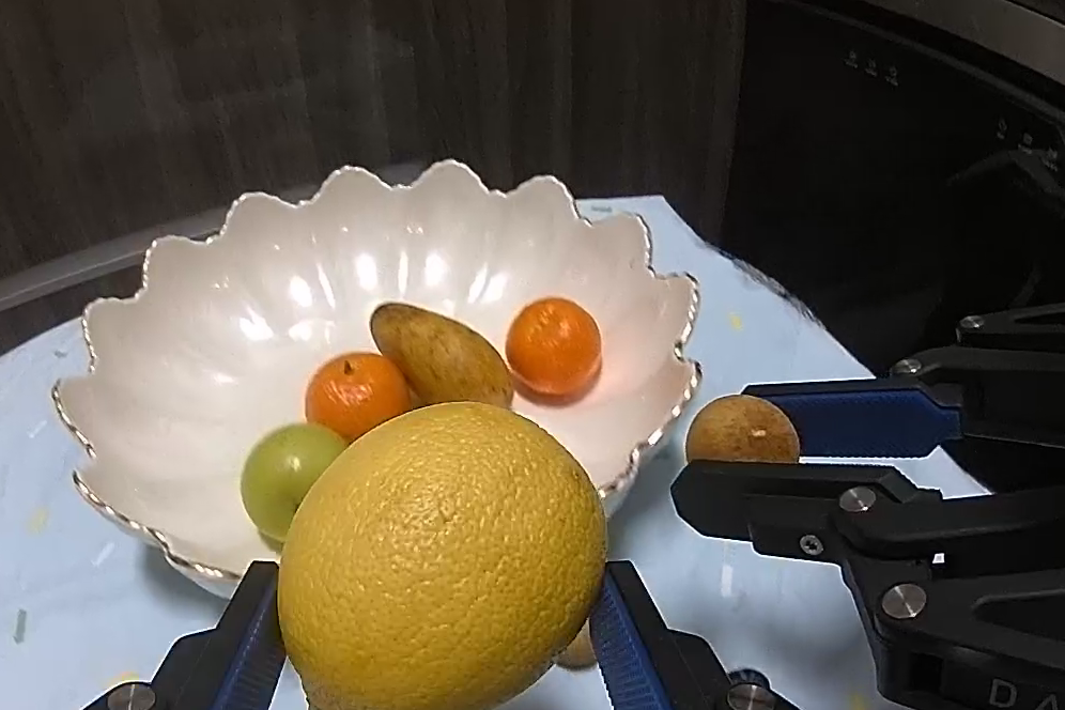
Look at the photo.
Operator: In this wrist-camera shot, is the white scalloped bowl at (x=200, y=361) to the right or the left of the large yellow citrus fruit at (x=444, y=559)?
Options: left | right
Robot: left
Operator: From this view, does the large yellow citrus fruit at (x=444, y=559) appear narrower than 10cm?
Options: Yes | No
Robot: Yes
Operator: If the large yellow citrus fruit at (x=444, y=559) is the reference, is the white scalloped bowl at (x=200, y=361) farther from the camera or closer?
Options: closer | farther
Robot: farther
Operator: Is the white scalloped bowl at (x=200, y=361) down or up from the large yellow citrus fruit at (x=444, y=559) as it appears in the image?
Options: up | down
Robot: up
